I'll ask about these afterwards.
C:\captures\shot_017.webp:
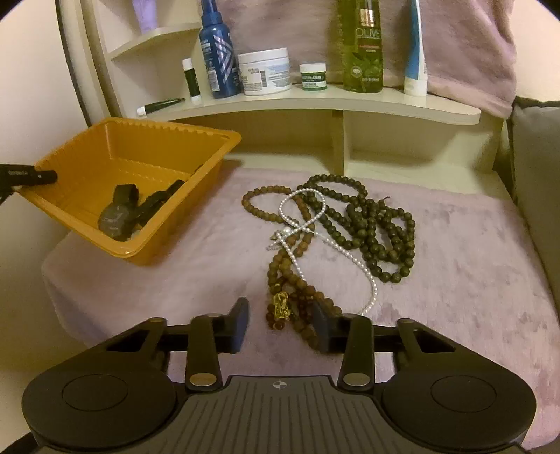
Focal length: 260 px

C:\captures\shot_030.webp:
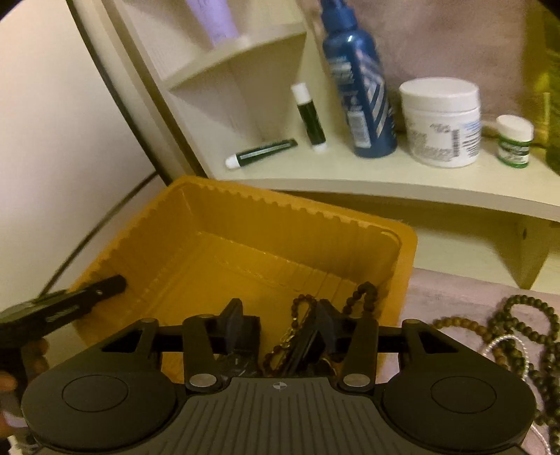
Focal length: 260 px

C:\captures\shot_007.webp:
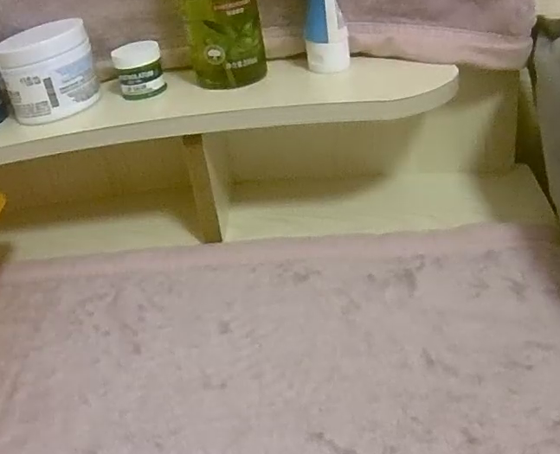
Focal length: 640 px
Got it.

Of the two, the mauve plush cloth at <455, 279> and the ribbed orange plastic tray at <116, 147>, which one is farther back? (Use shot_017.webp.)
Looks like the ribbed orange plastic tray.
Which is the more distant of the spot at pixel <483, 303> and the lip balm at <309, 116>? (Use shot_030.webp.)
The lip balm at <309, 116>, by depth.
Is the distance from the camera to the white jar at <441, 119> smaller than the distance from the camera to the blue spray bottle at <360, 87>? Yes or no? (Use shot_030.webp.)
yes
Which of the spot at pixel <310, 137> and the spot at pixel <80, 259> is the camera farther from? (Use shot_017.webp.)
The spot at pixel <310, 137> is the farther one.
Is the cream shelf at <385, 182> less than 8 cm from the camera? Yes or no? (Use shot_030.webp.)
no
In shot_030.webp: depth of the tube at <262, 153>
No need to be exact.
Approximately 28 cm.
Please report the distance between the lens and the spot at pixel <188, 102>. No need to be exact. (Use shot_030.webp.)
24 cm.
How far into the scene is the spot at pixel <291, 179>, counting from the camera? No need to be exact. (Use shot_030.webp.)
The spot at pixel <291, 179> sits about 23 cm away.
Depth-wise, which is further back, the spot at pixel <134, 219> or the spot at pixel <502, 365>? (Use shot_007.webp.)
The spot at pixel <134, 219> is deeper.
